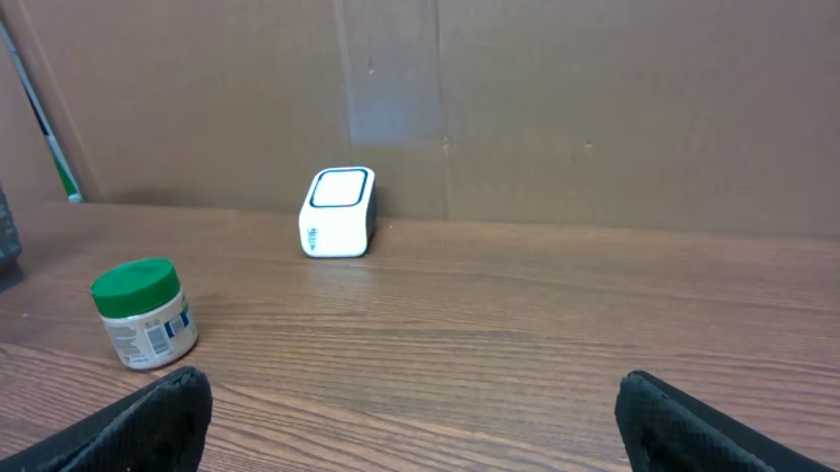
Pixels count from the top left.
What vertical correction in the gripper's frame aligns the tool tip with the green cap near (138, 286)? 12.3 centimetres down.
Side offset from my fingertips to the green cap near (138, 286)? 24.4 centimetres to the left.
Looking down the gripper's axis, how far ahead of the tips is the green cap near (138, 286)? Approx. 24.2 centimetres.
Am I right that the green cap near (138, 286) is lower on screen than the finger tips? No.
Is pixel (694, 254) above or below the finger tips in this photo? Above.
